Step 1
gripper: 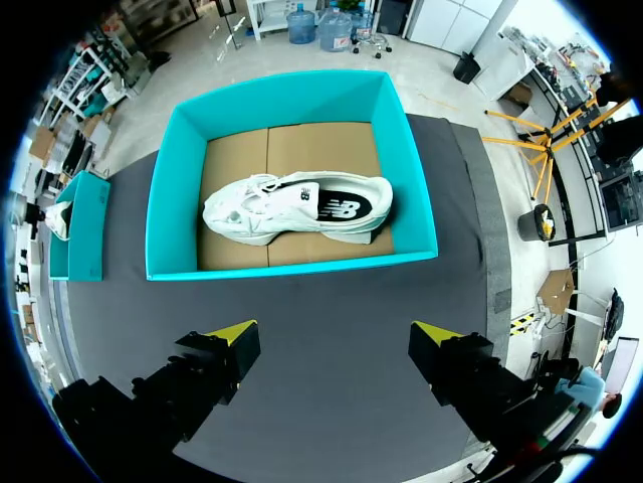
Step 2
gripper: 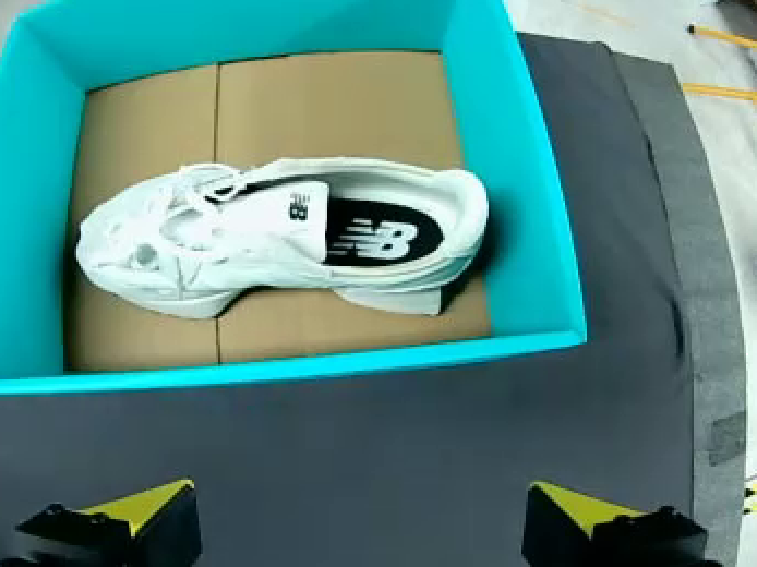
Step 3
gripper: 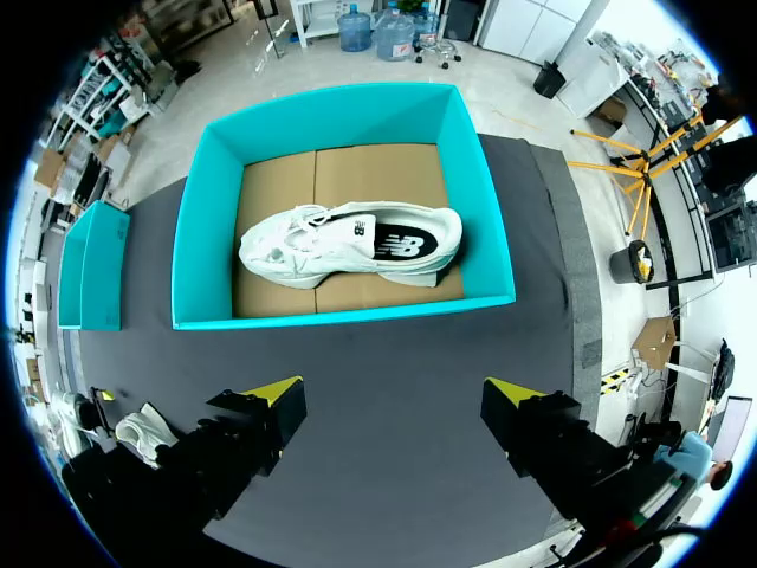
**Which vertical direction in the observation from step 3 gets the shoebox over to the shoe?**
down

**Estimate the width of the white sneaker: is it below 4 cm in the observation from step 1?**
Nope.

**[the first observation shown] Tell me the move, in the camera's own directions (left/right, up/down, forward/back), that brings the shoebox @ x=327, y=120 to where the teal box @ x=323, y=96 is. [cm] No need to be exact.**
left by 0, up by 1 and back by 7

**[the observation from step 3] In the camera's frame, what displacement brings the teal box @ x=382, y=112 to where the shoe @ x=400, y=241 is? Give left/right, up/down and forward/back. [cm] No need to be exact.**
right by 2, down by 20 and forward by 1

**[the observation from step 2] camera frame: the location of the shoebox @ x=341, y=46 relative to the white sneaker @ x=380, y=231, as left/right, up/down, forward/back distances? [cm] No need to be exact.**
left by 3, up by 19 and forward by 6

